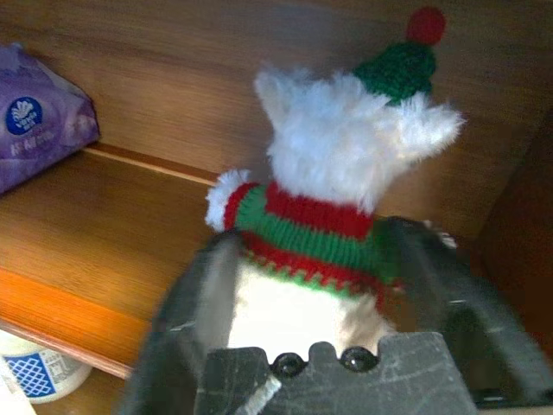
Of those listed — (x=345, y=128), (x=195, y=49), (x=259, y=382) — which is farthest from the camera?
(x=195, y=49)

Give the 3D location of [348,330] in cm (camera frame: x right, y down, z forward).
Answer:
(2.6, 4.2, 11.5)

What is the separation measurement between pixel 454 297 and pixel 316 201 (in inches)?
2.17

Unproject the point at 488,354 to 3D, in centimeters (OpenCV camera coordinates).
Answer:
(4.4, 3.0, 6.8)

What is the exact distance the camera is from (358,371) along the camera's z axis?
2.44 inches

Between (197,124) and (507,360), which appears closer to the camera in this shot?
(507,360)

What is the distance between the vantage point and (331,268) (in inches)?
4.54

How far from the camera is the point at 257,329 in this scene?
11.5 centimetres

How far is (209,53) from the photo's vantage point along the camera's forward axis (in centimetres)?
24.9

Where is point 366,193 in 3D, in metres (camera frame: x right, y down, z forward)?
(0.032, -0.005, 0.114)

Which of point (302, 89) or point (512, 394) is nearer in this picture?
point (512, 394)

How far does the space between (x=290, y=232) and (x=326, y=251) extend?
0.046ft

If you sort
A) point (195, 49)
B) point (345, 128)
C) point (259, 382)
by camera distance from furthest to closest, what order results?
point (195, 49)
point (345, 128)
point (259, 382)

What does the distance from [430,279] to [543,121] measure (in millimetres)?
188

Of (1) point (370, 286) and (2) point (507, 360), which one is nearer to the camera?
(2) point (507, 360)

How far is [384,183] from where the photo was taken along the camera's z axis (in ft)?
0.379

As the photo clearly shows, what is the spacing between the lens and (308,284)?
11.5 centimetres

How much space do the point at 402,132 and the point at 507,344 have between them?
0.072m

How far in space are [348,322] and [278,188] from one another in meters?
0.053

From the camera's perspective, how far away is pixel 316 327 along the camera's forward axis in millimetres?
114

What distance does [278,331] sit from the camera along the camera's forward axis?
0.378 ft

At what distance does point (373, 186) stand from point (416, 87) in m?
0.039

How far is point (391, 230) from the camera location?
11.1cm
